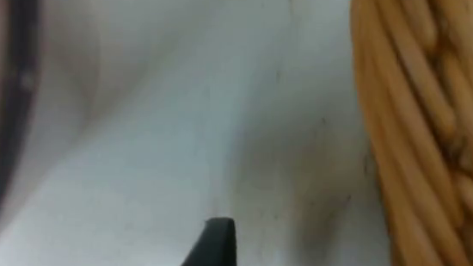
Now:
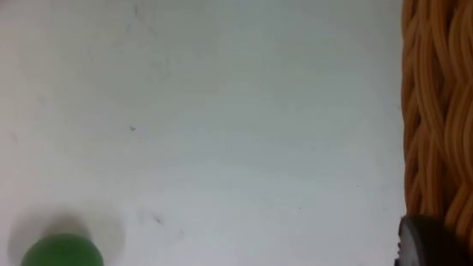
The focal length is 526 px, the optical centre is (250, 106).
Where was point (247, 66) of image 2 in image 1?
out of view
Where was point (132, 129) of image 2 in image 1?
out of view
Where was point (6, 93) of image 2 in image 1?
out of view
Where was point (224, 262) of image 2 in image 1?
out of view
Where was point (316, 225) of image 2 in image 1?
out of view
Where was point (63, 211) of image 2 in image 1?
out of view
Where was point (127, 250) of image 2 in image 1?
out of view
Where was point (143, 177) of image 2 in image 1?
out of view
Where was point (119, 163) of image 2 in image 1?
out of view
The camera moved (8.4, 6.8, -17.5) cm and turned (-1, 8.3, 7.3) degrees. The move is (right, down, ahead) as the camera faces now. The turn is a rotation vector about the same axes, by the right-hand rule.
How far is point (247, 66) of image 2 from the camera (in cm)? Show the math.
In image 1: out of view, so can't triangulate
Depth by eye ≈ 34.7 cm
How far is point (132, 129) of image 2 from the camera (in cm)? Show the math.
In image 1: out of view, so can't triangulate
Depth by eye ≈ 32.3 cm
